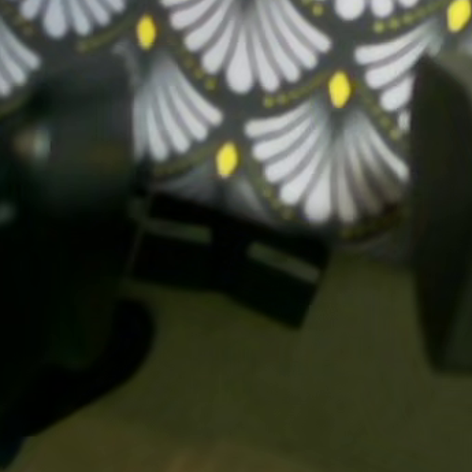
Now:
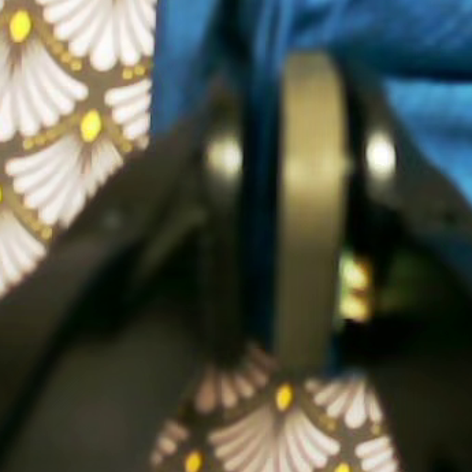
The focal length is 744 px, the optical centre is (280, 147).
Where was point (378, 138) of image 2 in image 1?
moved
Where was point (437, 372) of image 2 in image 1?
on the gripper
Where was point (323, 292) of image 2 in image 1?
on the gripper
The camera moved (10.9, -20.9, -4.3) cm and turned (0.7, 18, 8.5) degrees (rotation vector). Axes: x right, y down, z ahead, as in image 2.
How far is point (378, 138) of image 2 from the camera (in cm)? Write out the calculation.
Same point in image 1: it moved, so can't triangulate
Depth ≈ 9.7 cm
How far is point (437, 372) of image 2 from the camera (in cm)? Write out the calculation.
Same point in image 1: it moves with the camera, so can't triangulate
Depth ≈ 8.2 cm
